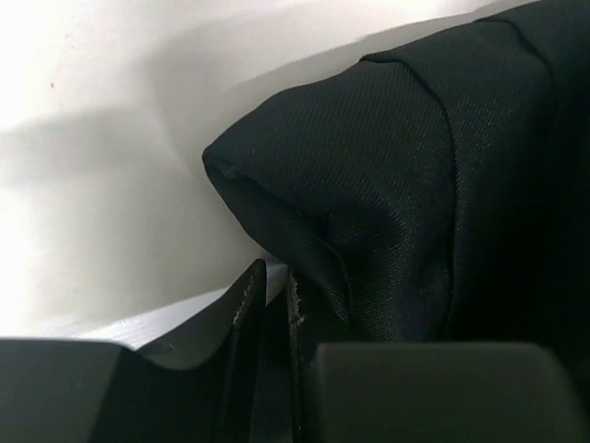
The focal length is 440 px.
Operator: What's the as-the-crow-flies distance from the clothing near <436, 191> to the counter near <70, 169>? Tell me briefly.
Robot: Around 9.5 centimetres.
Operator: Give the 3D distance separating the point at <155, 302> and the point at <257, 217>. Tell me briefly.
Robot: It's about 4.5 centimetres.
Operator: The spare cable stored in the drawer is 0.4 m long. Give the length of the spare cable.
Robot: 0.4 m
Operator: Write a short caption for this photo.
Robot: Gripper over folded black fabric
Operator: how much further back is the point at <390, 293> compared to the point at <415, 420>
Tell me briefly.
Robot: That's about 8.9 centimetres.
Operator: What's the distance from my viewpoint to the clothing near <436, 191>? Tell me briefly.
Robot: Estimated at 11.8 centimetres.
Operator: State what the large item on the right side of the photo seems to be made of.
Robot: It seems to be made of woven cloth.
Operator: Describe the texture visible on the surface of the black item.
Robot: Fine diagonal ribbing
